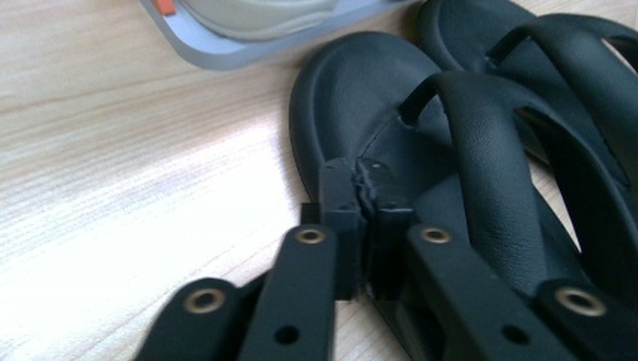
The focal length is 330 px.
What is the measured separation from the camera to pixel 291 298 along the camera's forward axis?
56mm

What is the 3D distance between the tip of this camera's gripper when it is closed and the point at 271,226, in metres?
0.052

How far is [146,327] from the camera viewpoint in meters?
0.121

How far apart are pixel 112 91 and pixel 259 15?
7.6cm

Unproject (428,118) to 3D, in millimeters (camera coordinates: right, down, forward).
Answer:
(59, -34, 177)

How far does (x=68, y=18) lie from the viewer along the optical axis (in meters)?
0.156

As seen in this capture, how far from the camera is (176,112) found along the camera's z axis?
0.508 ft

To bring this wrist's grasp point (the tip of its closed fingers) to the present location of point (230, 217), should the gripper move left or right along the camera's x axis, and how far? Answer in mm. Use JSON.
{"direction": "left", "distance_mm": 49}

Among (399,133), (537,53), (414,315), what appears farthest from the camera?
(537,53)

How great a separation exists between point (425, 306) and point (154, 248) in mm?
108

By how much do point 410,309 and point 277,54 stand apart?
15.6 centimetres

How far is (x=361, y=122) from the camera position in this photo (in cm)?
16.6

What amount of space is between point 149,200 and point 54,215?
1.31 inches

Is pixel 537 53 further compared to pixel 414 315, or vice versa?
pixel 537 53

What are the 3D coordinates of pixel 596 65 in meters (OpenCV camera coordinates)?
(0.145, -0.060, 0.170)

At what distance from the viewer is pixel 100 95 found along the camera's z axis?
14.7cm

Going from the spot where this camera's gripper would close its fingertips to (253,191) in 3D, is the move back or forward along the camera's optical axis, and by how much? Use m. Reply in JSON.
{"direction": "forward", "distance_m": 0.040}

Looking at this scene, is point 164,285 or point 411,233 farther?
point 164,285

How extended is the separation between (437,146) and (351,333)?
0.103m

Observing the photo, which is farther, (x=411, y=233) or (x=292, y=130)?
(x=292, y=130)

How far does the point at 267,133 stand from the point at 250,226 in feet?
0.159

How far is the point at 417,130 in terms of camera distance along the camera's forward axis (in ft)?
0.571

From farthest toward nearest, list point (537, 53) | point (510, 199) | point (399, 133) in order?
point (537, 53)
point (399, 133)
point (510, 199)

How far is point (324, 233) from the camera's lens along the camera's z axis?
0.074 m

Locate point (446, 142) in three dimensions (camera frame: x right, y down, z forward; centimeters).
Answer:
(6.8, -2.1, 17.6)

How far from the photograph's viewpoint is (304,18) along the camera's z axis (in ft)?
0.527

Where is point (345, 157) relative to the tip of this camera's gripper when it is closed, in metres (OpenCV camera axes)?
(0.002, -0.013, 0.042)
